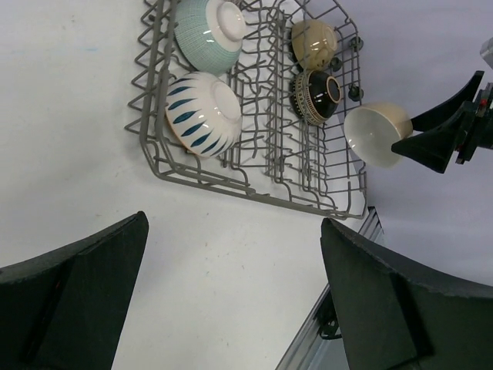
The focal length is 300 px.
Q: how far left-right is the teal striped bowl at (x=202, y=31) relative to the hand
Roughly is fine.
A: 0.05 m left
Q: Tell me the along-axis distance from the gripper's tips to the teal striped bowl at (x=202, y=31). Roughly is fine.
A: 0.32 m
